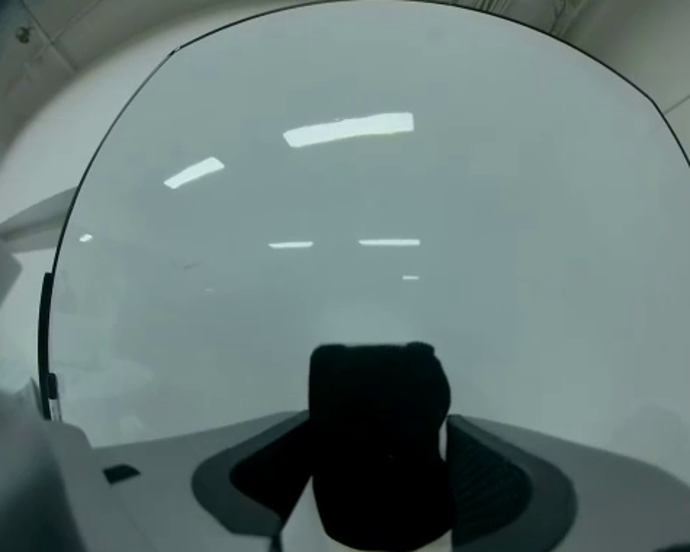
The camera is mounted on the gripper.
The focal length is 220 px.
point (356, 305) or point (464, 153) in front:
point (356, 305)
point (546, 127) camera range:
145 mm
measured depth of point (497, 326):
102 mm
